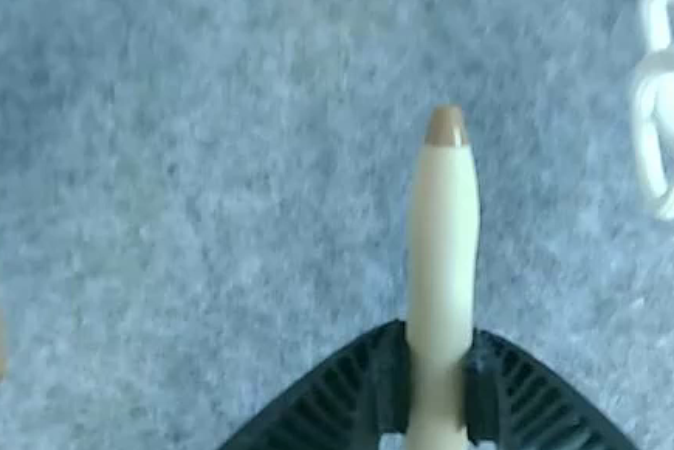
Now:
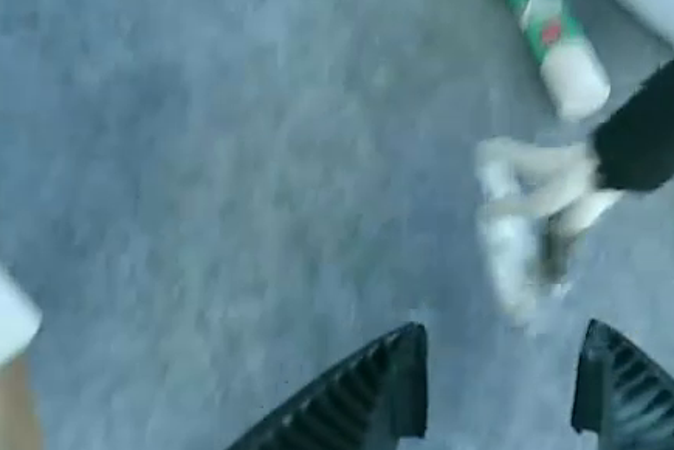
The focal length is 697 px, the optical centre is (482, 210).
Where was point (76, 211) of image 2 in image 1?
[52, 47]
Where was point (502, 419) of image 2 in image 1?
hidden
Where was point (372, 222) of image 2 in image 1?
[406, 109]
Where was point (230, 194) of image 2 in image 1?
[239, 50]
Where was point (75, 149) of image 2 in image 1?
out of view
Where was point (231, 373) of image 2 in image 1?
[223, 270]
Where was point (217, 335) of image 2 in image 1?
[211, 224]
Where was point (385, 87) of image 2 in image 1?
out of view
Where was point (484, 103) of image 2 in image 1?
out of view
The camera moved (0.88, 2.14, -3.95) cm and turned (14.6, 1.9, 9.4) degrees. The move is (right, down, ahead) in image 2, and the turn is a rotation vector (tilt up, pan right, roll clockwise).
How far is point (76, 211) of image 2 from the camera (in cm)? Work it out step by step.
Match in image 1: (52, 47)
Lens distortion: small
Without the rotation = (52, 47) rotated by (-14.6, -1.9, -9.4) degrees = (19, 300)
Shift in y = 300 − 211 = 89 px
Pixels from centre = 300 − 210 = 90 px
Depth = (focal length × move down − pixels from centre × move ahead) / shift = (697 × 2.14 − 90 × (-3.95)) / 89 = (1491.58 − (-355.5)) / 89 = 1847.08 / 89 = 20.8 cm
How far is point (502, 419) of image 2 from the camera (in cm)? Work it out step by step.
Match in image 1: hidden, so can't triangulate
Depth by eye ≈ 21.2 cm
